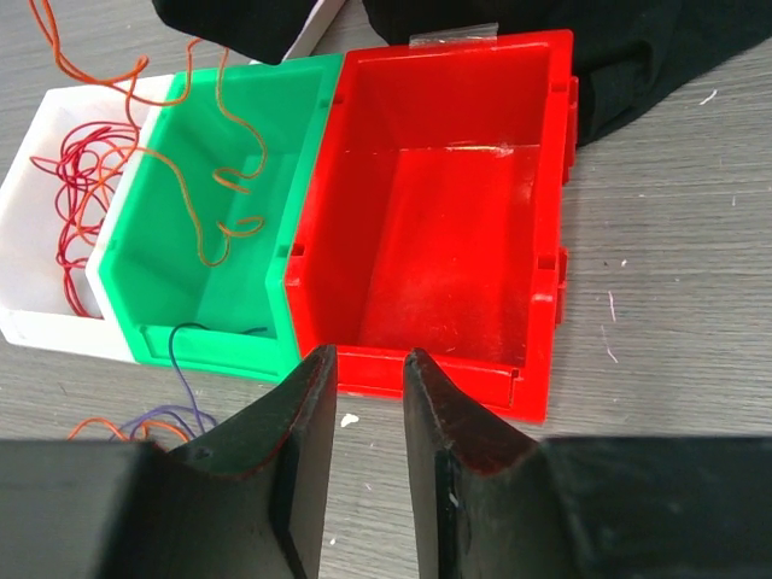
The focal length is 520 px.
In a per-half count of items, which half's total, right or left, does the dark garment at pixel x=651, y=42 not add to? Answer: left
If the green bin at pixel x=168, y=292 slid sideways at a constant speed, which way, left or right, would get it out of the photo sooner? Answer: left
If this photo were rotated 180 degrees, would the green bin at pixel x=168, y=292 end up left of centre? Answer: no
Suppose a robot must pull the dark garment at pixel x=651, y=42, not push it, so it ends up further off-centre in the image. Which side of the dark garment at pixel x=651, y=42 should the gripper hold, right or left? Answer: right
